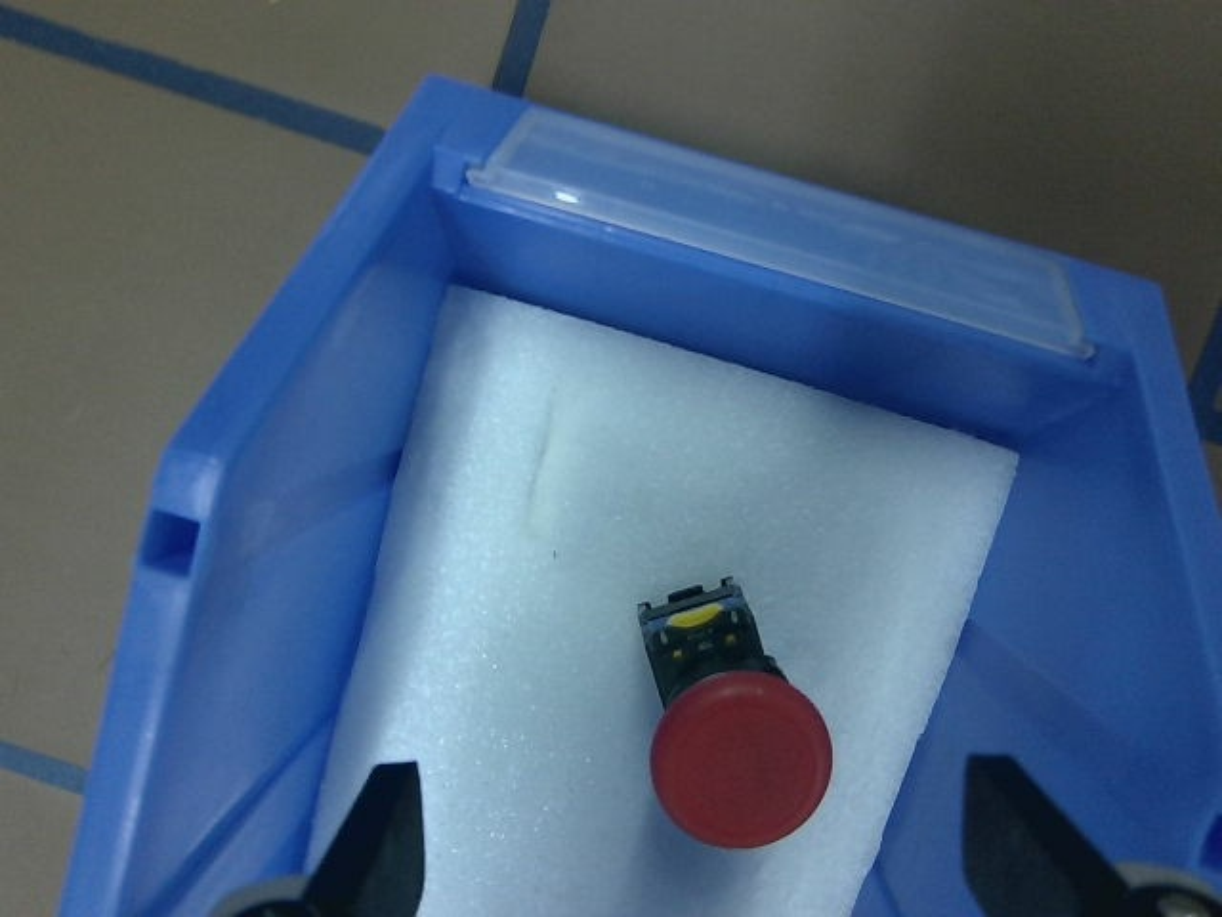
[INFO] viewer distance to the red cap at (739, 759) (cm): 18
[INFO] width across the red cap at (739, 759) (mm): 38
